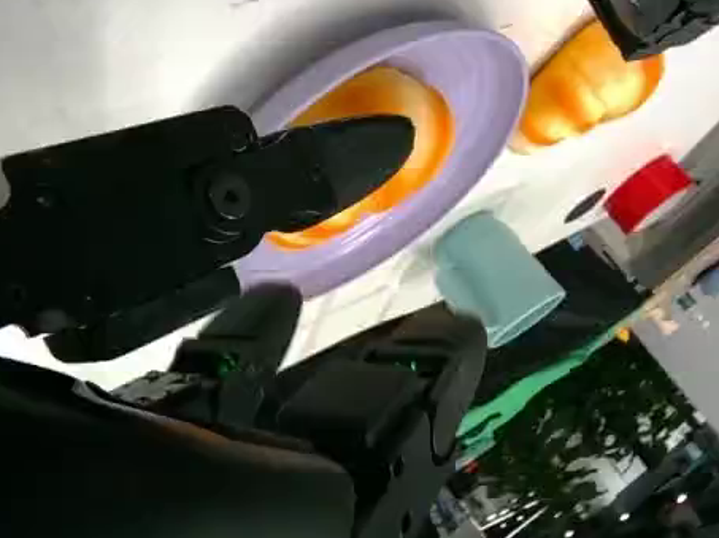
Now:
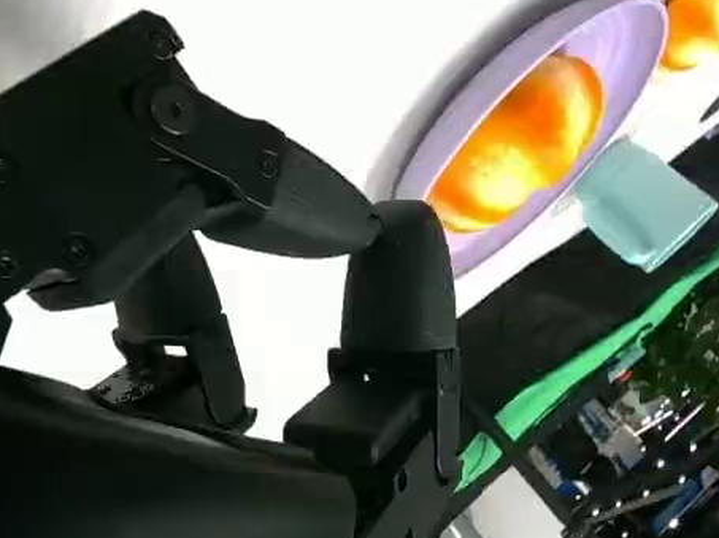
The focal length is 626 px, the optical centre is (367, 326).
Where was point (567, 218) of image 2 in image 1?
[422, 282]
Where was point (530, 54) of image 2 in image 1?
[370, 50]
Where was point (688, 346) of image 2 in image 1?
[538, 449]
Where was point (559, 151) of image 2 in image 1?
[397, 175]
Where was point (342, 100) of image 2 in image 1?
[131, 29]
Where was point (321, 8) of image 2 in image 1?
out of view
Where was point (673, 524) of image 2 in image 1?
out of view
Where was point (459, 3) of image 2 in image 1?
out of view
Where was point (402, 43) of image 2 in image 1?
out of view
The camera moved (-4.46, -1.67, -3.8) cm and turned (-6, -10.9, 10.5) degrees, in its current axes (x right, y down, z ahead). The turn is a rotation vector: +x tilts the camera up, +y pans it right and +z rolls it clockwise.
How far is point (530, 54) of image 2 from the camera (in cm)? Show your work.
In image 1: (370, 50)
Lens distortion: small
With the camera's turn undone = (370, 50) rotated by (6, 10.9, -10.5) degrees = (433, -43)
Shift in x = 433 − 530 = -97 px
Pixels from centre = 433 − 367 = 66 px
Depth = (focal length × move right − pixels from centre × move ahead) ÷ shift = (626 × (-4.46) − 66 × (-3.8)) ÷ (-97) = (-2791.96 − (-250.8)) ÷ (-97) = -2541.16 ÷ (-97) = 26.2 cm
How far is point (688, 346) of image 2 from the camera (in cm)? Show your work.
In image 1: (538, 449)
Lens distortion: small
With the camera's turn undone = (538, 449) rotated by (6, 10.9, -10.5) degrees = (686, 343)
Shift in y = 343 − 346 = -3 px, too small to triangulate
Estimated depth ≈ 442.1 cm
